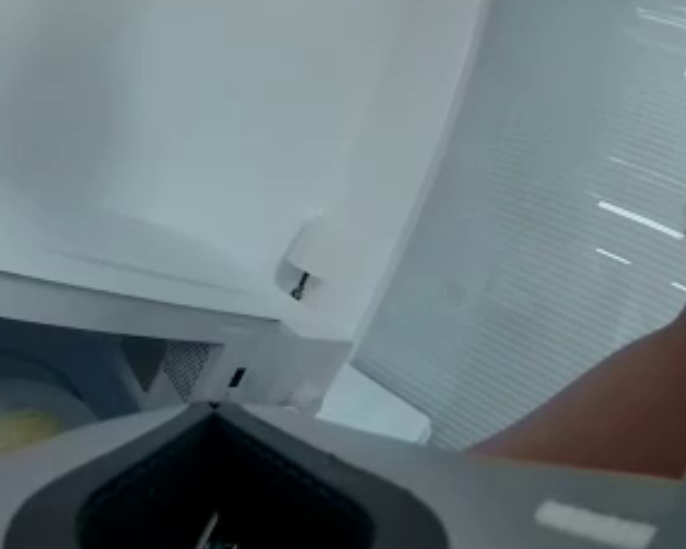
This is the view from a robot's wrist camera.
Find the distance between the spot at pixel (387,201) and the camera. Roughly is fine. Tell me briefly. Roughly 1198 mm.
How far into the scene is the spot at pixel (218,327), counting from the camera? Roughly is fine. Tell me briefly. 285 mm or so.
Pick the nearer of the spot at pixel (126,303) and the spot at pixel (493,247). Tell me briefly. That's the spot at pixel (126,303).
